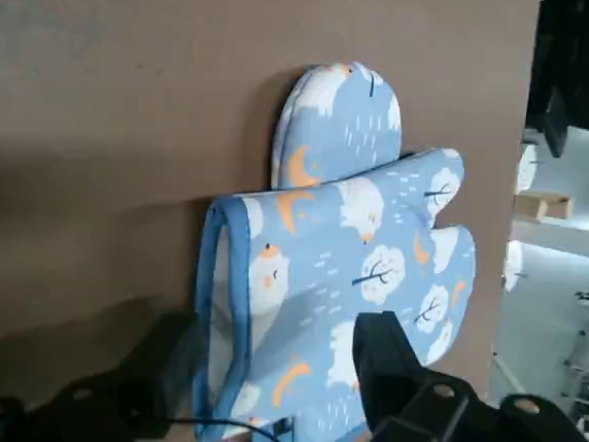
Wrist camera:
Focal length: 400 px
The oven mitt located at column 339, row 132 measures 6.4 centimeters across.
